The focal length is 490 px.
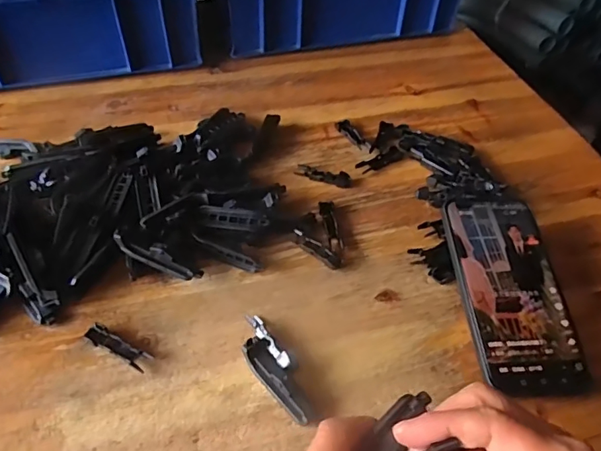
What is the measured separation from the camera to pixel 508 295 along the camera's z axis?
14.82 inches

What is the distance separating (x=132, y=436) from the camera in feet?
1.052

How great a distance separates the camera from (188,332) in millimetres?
373

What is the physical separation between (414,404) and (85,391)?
0.227 m

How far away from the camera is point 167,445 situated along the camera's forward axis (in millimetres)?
317

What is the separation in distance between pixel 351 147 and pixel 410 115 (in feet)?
0.339

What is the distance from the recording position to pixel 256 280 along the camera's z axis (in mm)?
408

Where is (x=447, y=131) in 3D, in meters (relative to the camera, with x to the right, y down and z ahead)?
(0.167, -0.107, 0.558)

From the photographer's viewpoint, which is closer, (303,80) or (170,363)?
(170,363)

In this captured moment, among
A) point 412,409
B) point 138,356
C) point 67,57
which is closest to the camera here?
point 412,409

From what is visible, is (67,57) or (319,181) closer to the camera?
(319,181)

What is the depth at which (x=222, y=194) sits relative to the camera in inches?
17.54

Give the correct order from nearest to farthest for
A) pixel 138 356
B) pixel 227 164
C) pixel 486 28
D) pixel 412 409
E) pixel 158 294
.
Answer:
pixel 412 409 → pixel 138 356 → pixel 158 294 → pixel 227 164 → pixel 486 28

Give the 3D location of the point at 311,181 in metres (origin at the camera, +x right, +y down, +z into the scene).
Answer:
(0.011, -0.044, 0.489)

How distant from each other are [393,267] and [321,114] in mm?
233

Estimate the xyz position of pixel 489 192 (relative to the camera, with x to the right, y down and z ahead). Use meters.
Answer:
(0.184, -0.032, 0.476)

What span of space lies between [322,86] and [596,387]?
17.13 inches

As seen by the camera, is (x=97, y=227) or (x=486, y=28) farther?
(x=486, y=28)

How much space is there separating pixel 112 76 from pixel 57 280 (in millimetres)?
325

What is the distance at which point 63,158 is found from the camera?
0.475m

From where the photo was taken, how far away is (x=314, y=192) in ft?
1.573

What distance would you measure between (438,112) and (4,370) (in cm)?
50.5

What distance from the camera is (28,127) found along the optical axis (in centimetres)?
53.5
